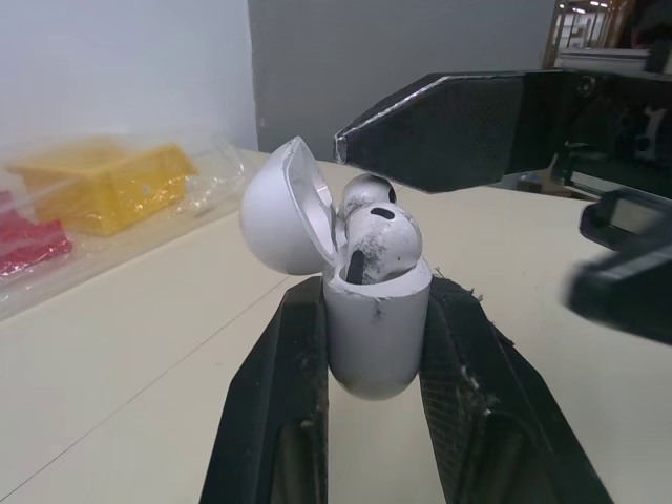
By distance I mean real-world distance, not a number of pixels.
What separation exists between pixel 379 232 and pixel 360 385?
3.1 centimetres

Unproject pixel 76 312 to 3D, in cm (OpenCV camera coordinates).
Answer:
(-22.0, 5.0, 34.3)

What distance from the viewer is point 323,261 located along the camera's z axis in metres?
0.075

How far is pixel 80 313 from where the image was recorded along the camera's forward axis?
34.1 cm

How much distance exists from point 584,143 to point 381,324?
8.1 centimetres

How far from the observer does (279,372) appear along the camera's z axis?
0.063 metres

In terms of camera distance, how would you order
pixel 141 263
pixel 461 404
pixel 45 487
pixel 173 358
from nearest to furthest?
pixel 461 404
pixel 45 487
pixel 173 358
pixel 141 263

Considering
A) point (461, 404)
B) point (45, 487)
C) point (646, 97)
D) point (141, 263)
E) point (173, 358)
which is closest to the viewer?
point (461, 404)

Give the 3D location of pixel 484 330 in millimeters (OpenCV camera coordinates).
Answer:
(24, 13, 68)

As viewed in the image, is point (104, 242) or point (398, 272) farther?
point (104, 242)

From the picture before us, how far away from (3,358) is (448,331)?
348 millimetres

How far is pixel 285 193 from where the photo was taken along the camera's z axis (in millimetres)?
72

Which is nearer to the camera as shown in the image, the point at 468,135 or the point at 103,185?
the point at 468,135

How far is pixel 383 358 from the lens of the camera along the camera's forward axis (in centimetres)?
7.5

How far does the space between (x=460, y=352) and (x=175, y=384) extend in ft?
0.802

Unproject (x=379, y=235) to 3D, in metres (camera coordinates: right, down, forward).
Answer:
(0.007, -0.003, 0.072)

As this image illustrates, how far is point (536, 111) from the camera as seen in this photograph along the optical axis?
0.104 meters

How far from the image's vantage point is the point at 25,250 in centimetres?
41.6

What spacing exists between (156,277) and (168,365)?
0.134 meters

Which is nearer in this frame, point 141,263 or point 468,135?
point 468,135

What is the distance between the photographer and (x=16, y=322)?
0.331m

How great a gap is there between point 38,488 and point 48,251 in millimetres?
297

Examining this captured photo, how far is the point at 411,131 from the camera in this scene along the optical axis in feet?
0.304
